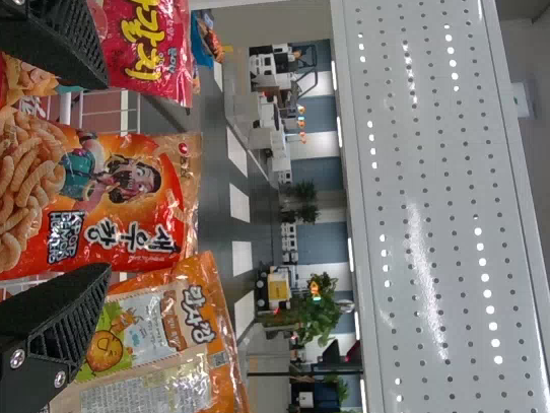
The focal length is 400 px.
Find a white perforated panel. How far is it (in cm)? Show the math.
Pixel: (421, 238)
Opposite edges: (349, 211), (530, 190)
Size in pixels = √((530 − 349)² + (211 − 190)²) = 182 px
Physical size ≈ 19.3 cm
Depth = focal length × physical size ÷ size in pixels = 400 × 19.3 ÷ 182 = 42.4 cm
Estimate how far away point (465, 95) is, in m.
0.445
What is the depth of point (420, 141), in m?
0.441
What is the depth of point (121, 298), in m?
0.390
